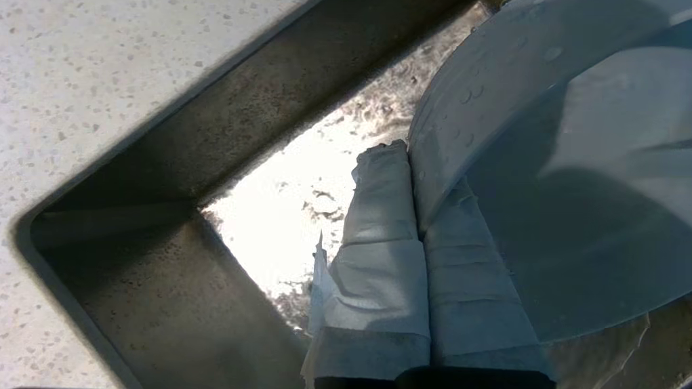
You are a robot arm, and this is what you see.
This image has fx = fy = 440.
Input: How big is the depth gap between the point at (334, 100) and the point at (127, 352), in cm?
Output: 19.7 centimetres
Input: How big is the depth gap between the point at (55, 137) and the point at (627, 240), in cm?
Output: 10.0 centimetres
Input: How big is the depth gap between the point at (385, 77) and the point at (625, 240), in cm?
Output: 30.7 centimetres
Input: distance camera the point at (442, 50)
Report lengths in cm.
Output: 46.3 centimetres
